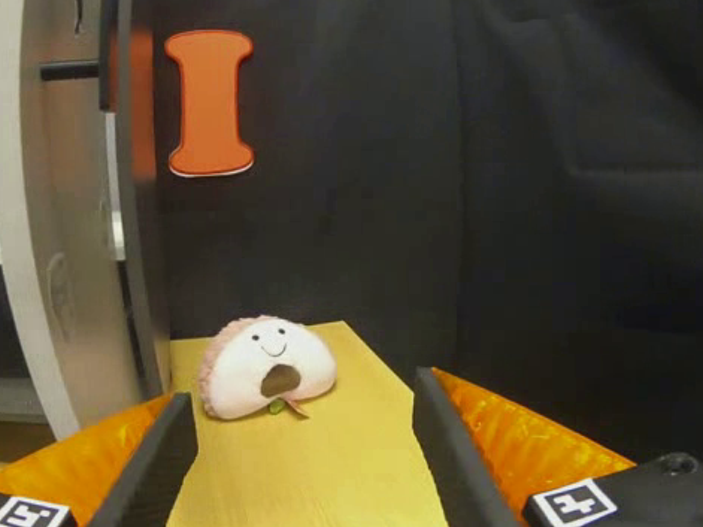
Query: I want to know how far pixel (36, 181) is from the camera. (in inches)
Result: 6.8 in
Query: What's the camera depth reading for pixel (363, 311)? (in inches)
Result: 43.5 in
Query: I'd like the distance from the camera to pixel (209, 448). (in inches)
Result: 24.4 in
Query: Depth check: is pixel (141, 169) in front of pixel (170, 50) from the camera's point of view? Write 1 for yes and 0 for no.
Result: 1
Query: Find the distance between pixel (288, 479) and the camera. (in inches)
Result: 22.3 in
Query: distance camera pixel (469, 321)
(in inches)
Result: 47.6 in
